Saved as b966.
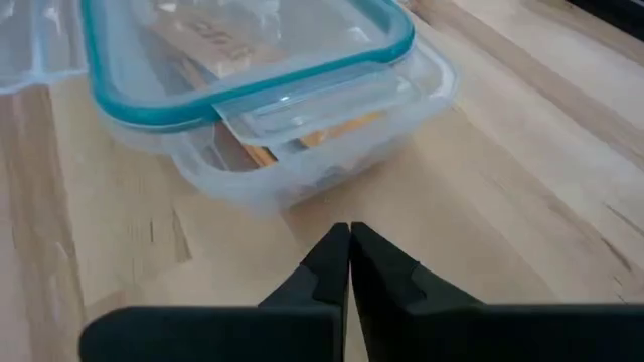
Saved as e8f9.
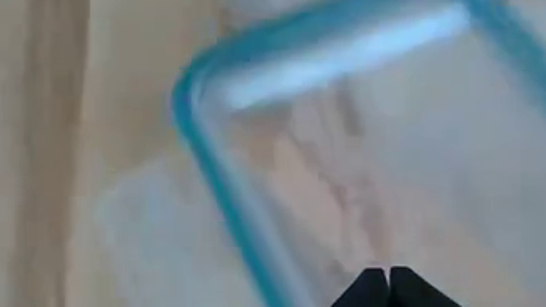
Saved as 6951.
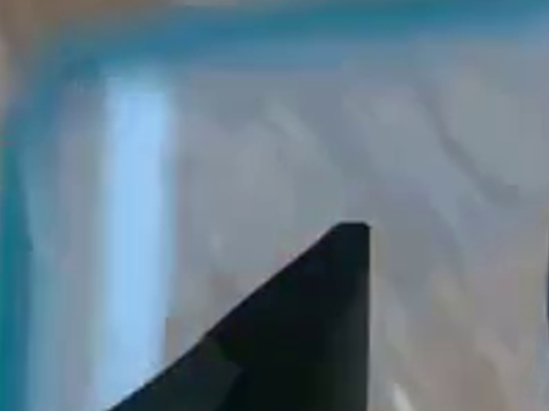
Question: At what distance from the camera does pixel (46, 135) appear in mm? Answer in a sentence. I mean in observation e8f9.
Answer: Its depth is about 249 mm.

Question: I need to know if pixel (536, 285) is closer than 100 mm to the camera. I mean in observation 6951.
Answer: no

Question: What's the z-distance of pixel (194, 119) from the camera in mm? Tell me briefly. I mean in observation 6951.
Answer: Maybe 236 mm.

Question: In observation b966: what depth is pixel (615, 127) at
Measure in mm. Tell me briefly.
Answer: Roughly 196 mm from the viewpoint.

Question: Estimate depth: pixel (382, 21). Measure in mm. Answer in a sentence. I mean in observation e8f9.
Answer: That's 261 mm.

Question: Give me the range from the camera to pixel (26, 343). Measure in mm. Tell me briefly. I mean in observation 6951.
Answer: Depth: 221 mm.

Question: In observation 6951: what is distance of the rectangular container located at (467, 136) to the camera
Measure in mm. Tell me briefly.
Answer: 227 mm, roughly.

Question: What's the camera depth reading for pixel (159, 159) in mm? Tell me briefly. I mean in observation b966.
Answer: Somewhere near 173 mm.

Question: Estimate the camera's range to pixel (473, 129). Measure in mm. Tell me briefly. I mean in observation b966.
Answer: Maybe 193 mm.

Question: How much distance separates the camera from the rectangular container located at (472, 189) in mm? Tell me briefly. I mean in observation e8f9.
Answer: 211 mm from the camera.

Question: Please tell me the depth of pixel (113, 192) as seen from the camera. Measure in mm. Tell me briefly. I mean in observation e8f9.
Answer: Somewhere near 230 mm.

